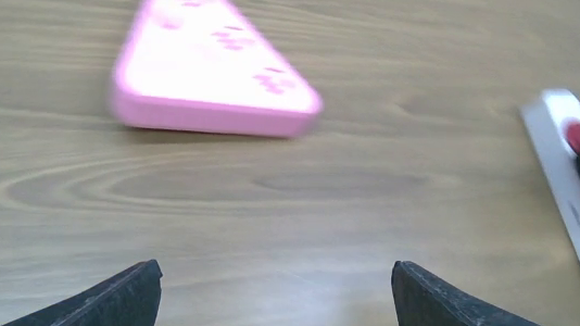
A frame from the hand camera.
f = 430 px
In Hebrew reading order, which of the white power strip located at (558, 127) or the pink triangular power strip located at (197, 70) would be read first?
the white power strip

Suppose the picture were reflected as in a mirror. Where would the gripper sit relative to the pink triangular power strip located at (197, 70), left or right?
left

